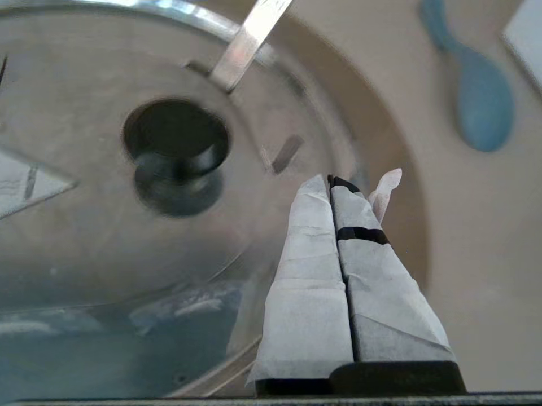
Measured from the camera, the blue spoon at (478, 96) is 21.0 cm away.
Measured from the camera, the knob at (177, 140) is 14.8 cm away.
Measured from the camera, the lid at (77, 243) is 14.6 cm away.
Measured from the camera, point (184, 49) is 20.9 cm away.
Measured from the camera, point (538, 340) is 15.7 cm away.
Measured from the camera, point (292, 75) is 20.6 cm away.
